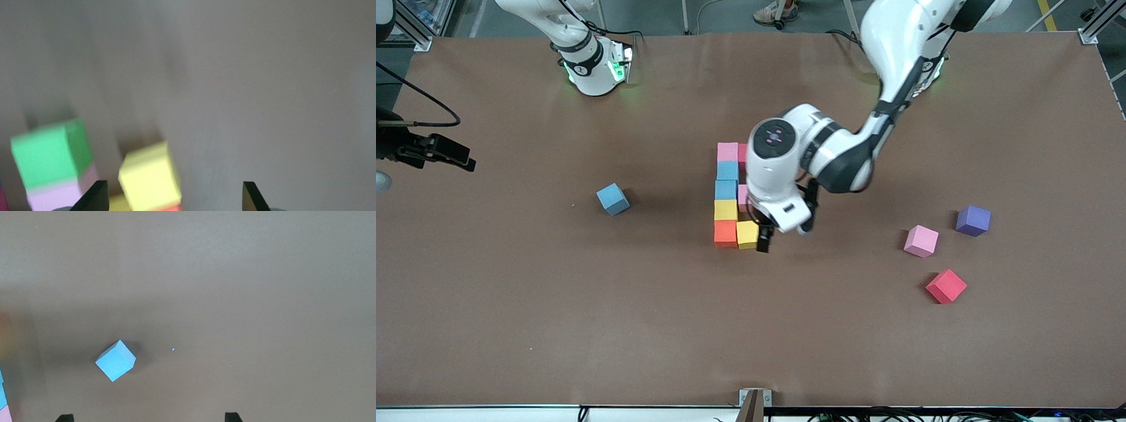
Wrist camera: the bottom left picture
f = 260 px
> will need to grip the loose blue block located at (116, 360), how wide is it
The real width of the loose blue block located at (116, 360) is roughly 7.5 cm.
